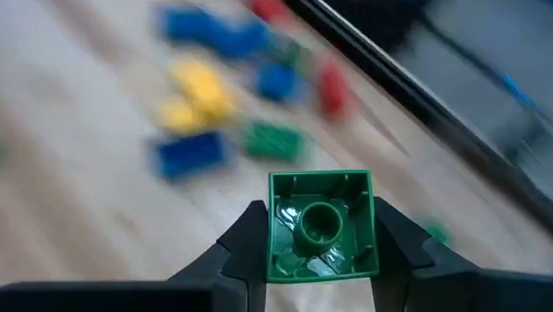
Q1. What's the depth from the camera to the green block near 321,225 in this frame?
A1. Approx. 9.4 centimetres.

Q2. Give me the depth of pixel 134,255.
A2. Approx. 25.5 centimetres.

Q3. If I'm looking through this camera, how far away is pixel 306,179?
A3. Approx. 9.5 centimetres.

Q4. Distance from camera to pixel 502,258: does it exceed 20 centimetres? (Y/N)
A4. Y.

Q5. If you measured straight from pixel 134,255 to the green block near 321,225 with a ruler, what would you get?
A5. Approx. 21.6 centimetres.

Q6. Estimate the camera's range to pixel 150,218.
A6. Approx. 26.9 centimetres.

